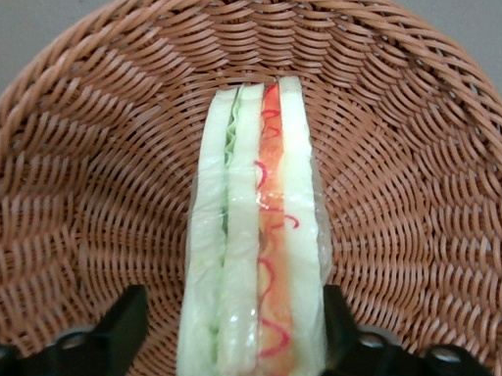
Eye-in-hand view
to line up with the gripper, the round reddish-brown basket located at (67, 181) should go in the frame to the right.
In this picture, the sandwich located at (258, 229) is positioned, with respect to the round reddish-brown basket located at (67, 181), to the right.
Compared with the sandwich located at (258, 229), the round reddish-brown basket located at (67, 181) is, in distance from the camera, farther.
